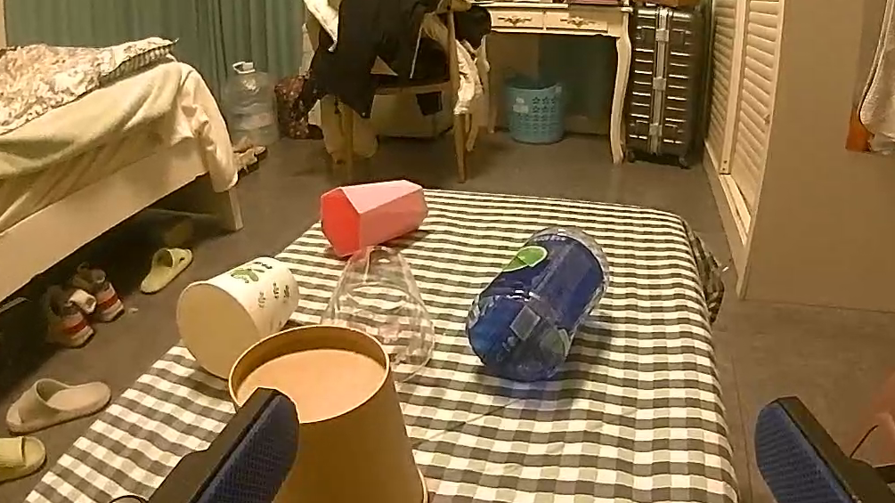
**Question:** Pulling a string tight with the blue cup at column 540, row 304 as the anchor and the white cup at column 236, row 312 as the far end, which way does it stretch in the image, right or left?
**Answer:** left

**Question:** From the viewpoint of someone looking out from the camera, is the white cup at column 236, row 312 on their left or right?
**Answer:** left

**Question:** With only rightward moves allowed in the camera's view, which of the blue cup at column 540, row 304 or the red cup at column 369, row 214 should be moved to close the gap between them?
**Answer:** the red cup

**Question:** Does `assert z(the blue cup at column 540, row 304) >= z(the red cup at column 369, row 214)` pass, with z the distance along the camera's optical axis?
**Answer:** no

